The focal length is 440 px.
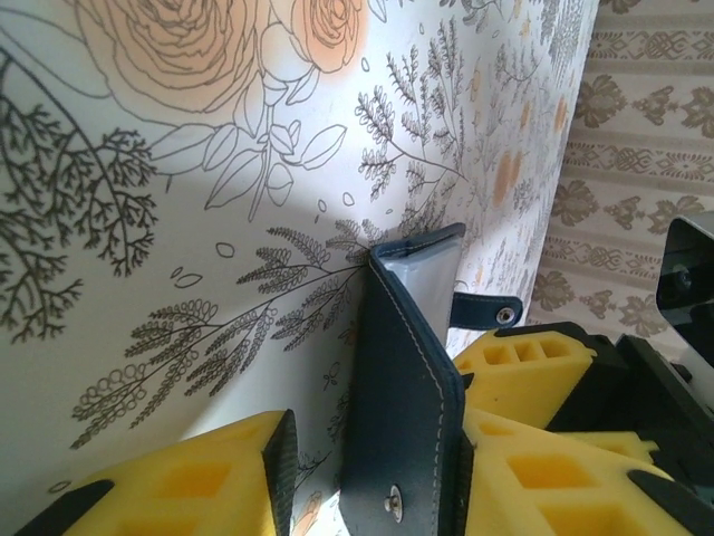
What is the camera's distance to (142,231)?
0.073 meters

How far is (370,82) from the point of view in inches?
4.85

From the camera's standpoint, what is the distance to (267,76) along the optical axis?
89 mm

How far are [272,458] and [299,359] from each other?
5.3 cm

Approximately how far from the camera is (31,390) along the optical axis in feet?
0.208

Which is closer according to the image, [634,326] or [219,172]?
[219,172]

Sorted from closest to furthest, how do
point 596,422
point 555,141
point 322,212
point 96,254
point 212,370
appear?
point 96,254 → point 212,370 → point 322,212 → point 596,422 → point 555,141

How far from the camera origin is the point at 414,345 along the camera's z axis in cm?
10.1

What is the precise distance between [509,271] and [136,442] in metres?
0.386

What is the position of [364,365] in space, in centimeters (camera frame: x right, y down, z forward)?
(0.1, 3.2, 14.5)

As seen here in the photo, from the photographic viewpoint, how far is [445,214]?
21.0cm

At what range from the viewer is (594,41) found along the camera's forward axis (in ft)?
1.884

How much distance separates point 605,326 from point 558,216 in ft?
0.601

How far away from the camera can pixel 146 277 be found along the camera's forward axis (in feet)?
0.248

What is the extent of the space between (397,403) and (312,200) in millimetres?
57

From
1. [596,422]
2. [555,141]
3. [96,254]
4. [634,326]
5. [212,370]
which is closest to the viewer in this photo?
[96,254]

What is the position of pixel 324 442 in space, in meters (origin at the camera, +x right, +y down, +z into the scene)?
(-0.013, 0.062, 0.154)

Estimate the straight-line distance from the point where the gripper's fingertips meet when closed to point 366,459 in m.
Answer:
0.054

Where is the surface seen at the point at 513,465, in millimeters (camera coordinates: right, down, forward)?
(24, 31, 68)

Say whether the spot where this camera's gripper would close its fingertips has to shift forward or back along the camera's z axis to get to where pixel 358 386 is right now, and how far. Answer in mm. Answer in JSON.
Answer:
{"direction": "forward", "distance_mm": 57}

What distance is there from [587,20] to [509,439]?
0.548 meters

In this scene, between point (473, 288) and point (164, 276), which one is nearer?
point (164, 276)

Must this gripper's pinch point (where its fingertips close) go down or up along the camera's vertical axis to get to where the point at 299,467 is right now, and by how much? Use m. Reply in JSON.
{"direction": "down", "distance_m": 0.031}

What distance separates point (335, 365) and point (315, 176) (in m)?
0.067

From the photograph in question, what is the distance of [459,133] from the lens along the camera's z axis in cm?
19.8

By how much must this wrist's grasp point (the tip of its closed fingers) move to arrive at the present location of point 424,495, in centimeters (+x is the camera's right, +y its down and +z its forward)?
(1.2, 1.5, 0.1)

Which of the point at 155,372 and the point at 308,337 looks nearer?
the point at 155,372
